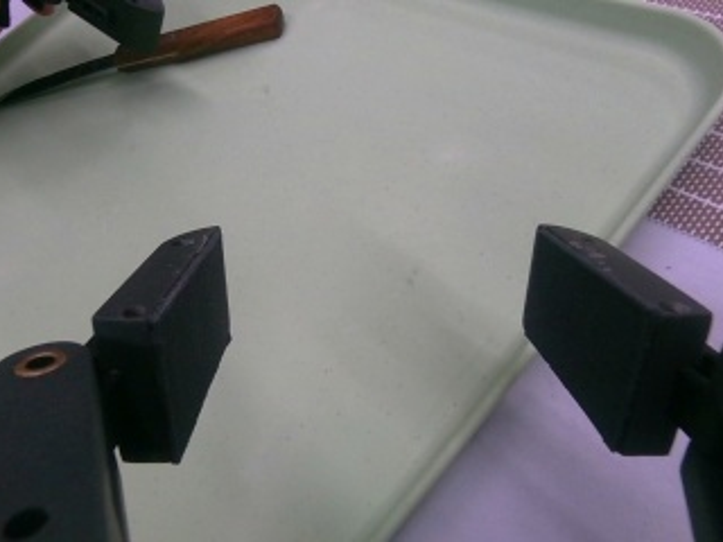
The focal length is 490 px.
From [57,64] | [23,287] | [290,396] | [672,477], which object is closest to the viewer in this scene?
[672,477]

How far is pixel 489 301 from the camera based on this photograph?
0.486 feet

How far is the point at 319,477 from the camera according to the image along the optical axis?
136 millimetres

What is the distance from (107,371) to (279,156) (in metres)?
0.146

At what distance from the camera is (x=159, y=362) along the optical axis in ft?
0.234

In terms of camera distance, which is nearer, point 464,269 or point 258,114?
point 464,269

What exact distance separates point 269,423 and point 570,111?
14.6cm

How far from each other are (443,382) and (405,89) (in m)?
0.124

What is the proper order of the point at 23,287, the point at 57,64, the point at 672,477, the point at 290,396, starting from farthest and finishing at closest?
1. the point at 57,64
2. the point at 23,287
3. the point at 290,396
4. the point at 672,477

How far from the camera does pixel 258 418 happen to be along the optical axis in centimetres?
14.9

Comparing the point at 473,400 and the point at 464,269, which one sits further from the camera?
the point at 464,269

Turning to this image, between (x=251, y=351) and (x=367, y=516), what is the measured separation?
0.208 feet

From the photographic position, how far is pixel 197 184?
0.210 metres

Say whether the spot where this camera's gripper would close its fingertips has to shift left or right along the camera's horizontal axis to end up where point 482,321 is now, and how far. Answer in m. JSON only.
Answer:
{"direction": "right", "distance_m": 0.031}

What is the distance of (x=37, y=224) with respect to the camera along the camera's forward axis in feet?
0.740

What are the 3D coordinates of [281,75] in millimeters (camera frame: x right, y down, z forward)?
(-38, -92, 230)

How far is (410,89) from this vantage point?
0.662 feet

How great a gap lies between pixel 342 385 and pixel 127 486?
7.5 centimetres

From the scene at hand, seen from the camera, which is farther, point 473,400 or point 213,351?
point 473,400

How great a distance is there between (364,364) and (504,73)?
4.96 inches

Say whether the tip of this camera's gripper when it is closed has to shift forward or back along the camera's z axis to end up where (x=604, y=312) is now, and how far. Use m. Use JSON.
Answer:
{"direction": "back", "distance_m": 0.031}

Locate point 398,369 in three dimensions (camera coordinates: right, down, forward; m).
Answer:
(0.011, 0.029, 0.145)

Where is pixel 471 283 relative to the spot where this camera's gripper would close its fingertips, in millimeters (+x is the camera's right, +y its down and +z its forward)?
(29, -3, 40)

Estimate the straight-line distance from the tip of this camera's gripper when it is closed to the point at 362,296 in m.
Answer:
0.048

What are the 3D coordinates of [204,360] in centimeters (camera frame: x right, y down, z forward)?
(-2.9, 1.7, 9.0)

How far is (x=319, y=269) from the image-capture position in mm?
171

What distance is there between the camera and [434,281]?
0.156 m
